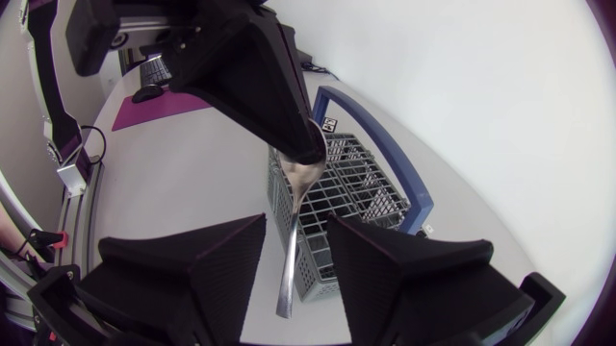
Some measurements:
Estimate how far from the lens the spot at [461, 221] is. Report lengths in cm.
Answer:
39.4 centimeters or so.
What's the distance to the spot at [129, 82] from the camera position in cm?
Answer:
That's 73.2 centimeters.
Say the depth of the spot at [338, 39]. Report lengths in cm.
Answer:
About 84.2 centimeters.
